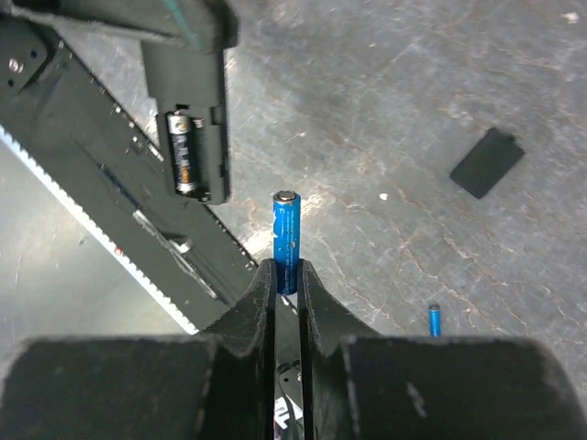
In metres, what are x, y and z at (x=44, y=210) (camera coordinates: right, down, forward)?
(-0.277, -0.011, 0.397)

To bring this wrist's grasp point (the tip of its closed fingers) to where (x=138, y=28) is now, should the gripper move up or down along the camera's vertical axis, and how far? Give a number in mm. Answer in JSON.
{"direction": "up", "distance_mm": 96}

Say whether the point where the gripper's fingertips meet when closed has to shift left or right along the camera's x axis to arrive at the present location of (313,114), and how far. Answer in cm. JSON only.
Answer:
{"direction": "right", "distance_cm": 2.2}

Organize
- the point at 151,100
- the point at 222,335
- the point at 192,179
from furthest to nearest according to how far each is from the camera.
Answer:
the point at 151,100
the point at 192,179
the point at 222,335

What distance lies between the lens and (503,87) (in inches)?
11.98

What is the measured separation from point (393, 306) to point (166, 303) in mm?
260

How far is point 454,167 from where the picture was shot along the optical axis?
332 mm

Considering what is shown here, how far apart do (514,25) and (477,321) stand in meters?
0.28

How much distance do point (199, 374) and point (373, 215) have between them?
33.3cm

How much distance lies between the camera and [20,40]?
0.33m

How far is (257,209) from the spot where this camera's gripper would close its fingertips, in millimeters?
225

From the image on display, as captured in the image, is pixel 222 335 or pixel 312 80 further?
pixel 312 80

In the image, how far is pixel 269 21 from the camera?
1.014 feet

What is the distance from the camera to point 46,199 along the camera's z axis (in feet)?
1.29

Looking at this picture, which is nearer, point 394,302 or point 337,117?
point 337,117

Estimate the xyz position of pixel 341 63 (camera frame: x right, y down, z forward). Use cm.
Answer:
(4.4, -13.8, 31.4)

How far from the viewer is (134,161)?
367mm

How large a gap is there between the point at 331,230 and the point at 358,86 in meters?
0.14

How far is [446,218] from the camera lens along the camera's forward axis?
1.148 feet

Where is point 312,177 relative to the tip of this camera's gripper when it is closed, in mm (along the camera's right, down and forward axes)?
(22, -60, 202)

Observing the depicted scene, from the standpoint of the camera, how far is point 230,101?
0.34 meters

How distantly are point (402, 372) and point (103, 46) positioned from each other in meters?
0.40

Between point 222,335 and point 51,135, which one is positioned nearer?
point 222,335

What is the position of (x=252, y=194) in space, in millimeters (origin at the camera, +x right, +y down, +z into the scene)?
(-40, -26, 365)

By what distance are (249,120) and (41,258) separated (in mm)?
302

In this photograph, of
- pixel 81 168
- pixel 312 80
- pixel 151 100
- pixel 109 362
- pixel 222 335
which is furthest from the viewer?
pixel 81 168

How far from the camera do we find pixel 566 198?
0.33 meters
